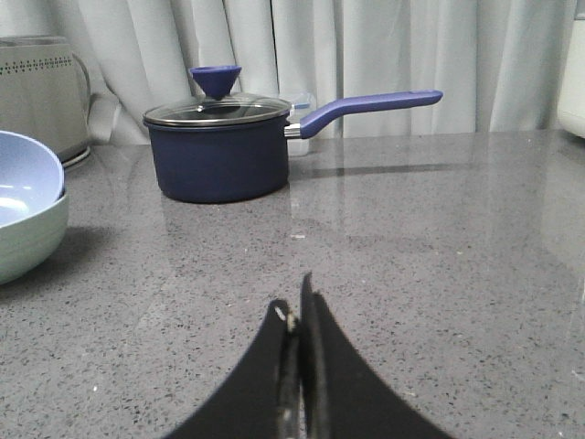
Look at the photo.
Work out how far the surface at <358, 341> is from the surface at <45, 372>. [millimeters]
approx. 177 mm
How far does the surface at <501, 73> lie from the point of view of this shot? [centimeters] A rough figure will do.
approx. 69 cm
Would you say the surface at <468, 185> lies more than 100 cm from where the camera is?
no
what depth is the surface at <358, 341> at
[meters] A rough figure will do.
approx. 0.26 m
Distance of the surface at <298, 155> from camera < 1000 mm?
yes
